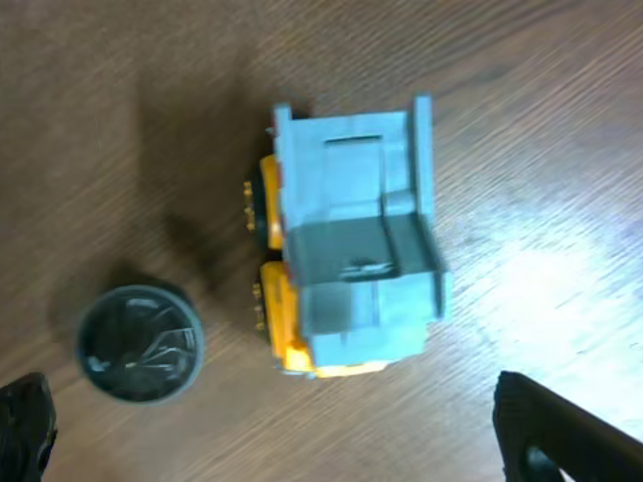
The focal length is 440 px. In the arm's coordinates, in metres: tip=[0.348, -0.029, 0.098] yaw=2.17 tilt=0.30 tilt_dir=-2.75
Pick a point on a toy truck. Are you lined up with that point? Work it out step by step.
Toy truck: at (352, 241)
Spot straight below the gripper: (247, 283)
Gap right in the picture ≈ 0.031 m
Gap up in the picture ≈ 0.029 m
Picture right, in the arm's axes = (cos(yaw), sin(yaw)) = (cos(2.17), sin(2.17)) = (-0.564, 0.826)
Picture up, in the arm's axes = (-sin(yaw), cos(yaw)) = (-0.826, -0.564)
Move = gap right * picture right + gap up * picture up = 0.031 * (-0.564, 0.826) + 0.029 * (-0.826, -0.564) = (-0.041, 0.009) m
New position = tip + move = (0.348, -0.029) + (-0.041, 0.009) = (0.307, -0.020) m
Length of the move = sqrt((-0.041)^2 + 0.009^2) = 0.042 m
Lined up (within 0.02 m)? 0.042 >= 0.02, so no
